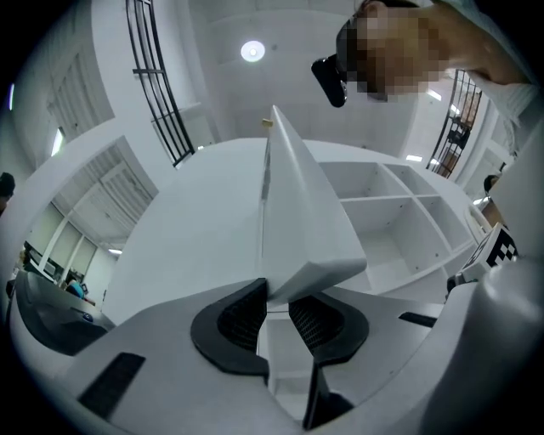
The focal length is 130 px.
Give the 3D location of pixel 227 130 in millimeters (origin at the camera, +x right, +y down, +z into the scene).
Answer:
(-1303, -2365, 2985)

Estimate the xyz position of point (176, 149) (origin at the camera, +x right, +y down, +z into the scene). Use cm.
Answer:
(-162.5, -110.6, 165.9)

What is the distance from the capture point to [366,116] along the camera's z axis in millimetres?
2700

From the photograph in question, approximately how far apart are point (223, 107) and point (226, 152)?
86.24 inches

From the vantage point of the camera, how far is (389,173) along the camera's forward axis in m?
0.531

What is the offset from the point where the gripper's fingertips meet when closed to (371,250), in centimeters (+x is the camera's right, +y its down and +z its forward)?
(45.8, 10.9, 42.0)

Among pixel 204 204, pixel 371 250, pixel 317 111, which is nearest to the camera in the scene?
pixel 371 250

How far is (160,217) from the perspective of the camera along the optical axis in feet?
2.903

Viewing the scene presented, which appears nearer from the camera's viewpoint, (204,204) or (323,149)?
(204,204)

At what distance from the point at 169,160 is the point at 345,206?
2001 millimetres

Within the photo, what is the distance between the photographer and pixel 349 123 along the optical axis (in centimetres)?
296.0

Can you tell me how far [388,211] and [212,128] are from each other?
12.256ft

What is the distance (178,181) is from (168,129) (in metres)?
1.067

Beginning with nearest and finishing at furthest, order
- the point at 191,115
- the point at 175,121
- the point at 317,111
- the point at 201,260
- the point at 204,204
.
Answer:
the point at 201,260, the point at 204,204, the point at 175,121, the point at 191,115, the point at 317,111

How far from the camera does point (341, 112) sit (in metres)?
2.773

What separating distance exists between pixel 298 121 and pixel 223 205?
358.3 centimetres

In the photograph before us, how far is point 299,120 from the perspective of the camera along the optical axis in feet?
10.097

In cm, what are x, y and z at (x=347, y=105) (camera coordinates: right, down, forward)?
(198.7, -308.4, 259.5)

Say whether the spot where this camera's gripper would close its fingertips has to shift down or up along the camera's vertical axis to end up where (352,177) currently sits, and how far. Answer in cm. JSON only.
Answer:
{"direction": "up", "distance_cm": 29.5}

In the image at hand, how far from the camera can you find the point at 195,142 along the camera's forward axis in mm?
2830

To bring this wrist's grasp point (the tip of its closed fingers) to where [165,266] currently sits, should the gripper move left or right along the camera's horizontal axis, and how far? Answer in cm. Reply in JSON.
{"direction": "left", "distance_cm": 65.3}

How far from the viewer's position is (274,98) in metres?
2.684

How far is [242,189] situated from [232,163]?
1.942 feet

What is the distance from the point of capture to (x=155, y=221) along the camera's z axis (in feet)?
2.809

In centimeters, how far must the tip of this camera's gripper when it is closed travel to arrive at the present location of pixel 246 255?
54.4

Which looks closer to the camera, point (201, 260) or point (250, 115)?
point (201, 260)

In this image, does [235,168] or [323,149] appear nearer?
[235,168]
